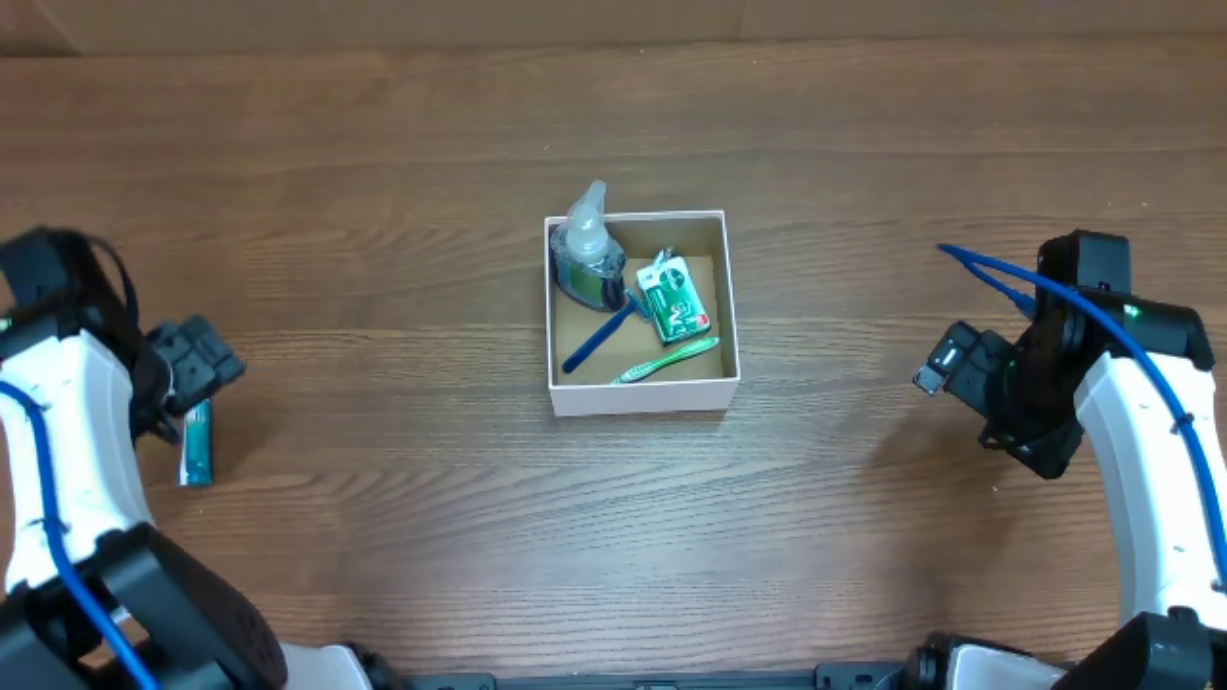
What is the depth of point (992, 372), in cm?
71.6
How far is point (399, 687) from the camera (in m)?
0.72
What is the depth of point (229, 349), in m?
0.75
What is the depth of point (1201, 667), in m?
0.40
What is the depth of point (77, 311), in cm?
53.1
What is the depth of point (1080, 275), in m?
0.62
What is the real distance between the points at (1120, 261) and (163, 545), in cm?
62.8
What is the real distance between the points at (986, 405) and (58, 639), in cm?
65.3
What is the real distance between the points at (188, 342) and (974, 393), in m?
0.65
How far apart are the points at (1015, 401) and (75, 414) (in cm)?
63.6
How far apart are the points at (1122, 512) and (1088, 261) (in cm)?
20.6
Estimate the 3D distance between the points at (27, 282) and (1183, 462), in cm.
72.9
